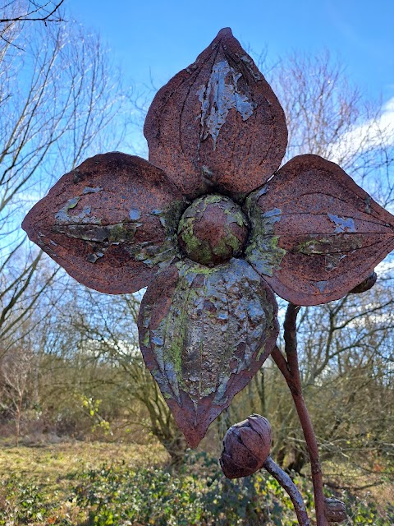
Q1. So how long's the flower bud sculpture @ 245,447, in millimeters? Just the number.
A1. 106

Q2. distance from camera to the rusty metal petal @ 206,338, in millimeters? Just the number.
A2. 954

Q3. Tell me how far it is between the flower center sphere @ 213,230 and the flower bud sculpture @ 245,447. In millimeters, please. Just the number.
A3. 337

Q4. Estimate the flower center sphere @ 213,230's real width, not how big it looks in the image. In millimeters, please. Just the number.
A4. 110

